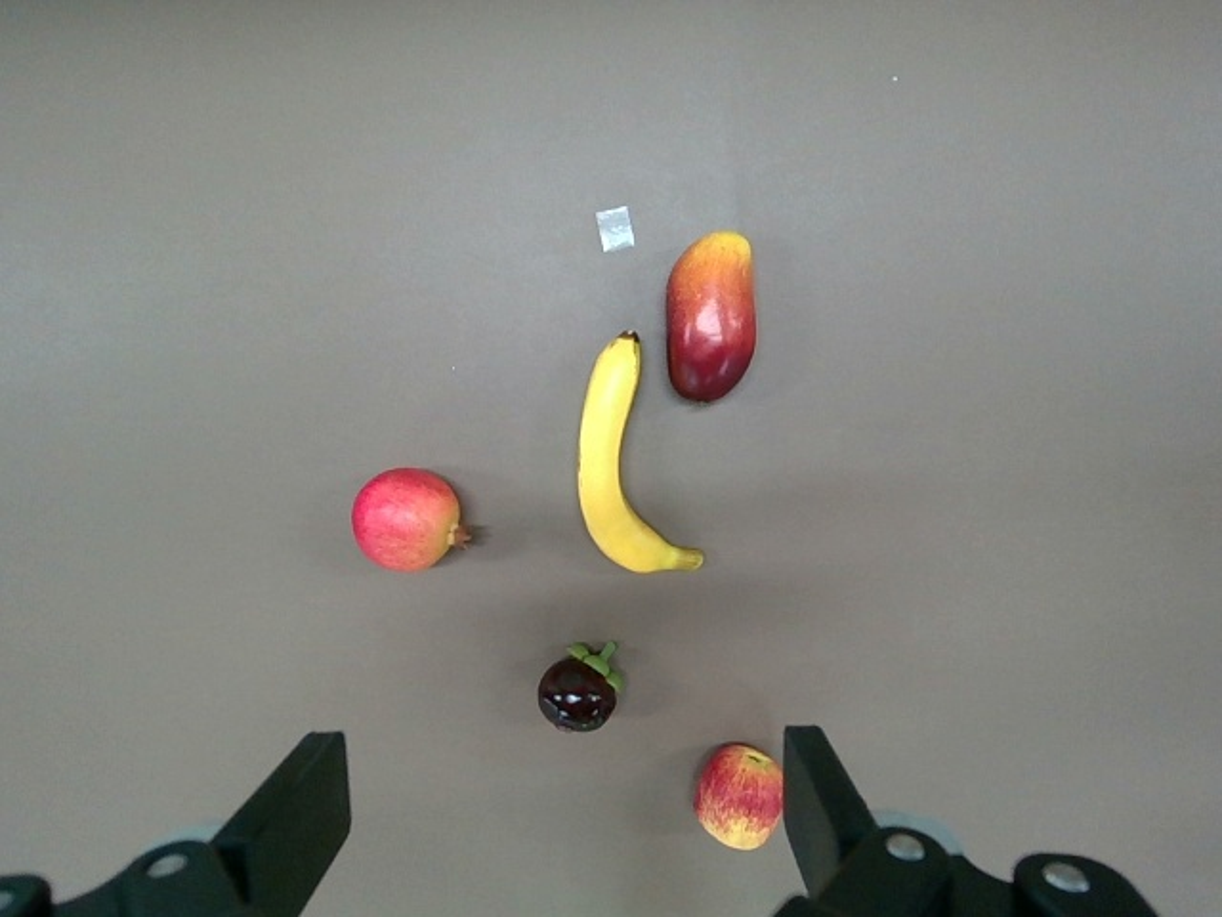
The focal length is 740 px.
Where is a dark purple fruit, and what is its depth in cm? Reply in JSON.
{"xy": [579, 688], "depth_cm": 56.2}
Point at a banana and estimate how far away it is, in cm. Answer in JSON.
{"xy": [621, 533], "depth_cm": 55.8}
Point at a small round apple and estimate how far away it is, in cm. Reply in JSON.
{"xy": [739, 788], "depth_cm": 56.6}
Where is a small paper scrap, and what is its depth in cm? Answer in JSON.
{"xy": [617, 237], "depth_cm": 55.6}
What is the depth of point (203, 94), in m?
0.547
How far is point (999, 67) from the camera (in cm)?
53.1
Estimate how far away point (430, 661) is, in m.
0.613
